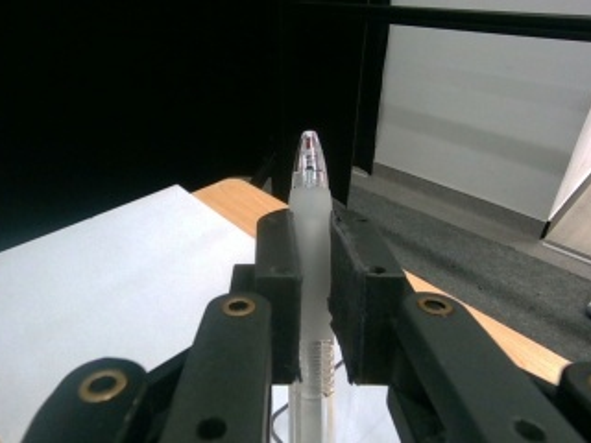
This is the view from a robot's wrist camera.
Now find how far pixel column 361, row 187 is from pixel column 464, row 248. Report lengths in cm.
~54.5 centimeters
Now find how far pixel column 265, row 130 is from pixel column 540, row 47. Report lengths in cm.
~89.5 centimeters
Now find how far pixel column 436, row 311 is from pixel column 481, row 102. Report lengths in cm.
~157.4 centimeters
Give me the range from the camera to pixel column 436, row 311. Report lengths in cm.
~6.9 centimeters
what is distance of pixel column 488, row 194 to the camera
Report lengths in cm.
~157.5 centimeters
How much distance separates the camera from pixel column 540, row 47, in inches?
~49.3 inches
